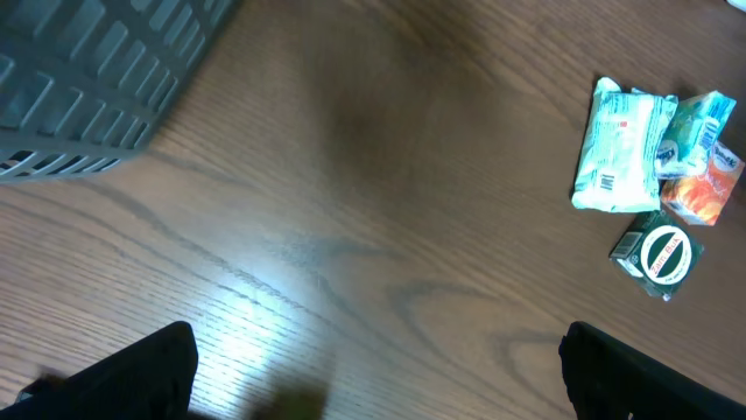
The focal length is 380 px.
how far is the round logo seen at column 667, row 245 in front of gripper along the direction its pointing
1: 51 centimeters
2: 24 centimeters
2
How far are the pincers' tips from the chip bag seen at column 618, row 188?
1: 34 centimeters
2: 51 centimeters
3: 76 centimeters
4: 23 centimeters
1
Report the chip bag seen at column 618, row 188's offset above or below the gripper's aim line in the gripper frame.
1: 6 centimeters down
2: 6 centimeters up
1
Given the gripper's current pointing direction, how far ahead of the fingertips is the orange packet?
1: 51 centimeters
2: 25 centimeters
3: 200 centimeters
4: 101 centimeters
2
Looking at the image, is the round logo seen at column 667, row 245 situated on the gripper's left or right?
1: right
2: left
1
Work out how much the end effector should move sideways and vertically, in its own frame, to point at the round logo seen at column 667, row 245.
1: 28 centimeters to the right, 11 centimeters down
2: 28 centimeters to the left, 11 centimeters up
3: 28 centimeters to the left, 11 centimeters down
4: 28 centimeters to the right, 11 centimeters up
1
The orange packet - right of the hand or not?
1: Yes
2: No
1
